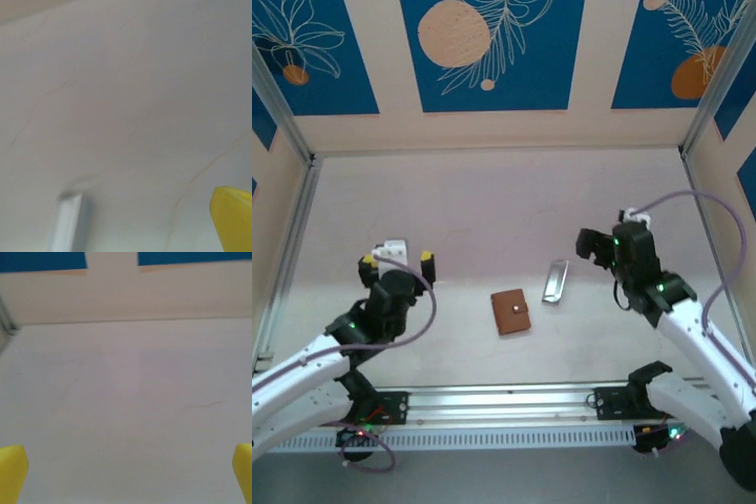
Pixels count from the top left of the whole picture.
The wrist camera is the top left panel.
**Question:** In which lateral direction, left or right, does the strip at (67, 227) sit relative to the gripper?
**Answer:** left

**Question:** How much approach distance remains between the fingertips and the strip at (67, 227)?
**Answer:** Roughly 107 millimetres ahead of the tips.

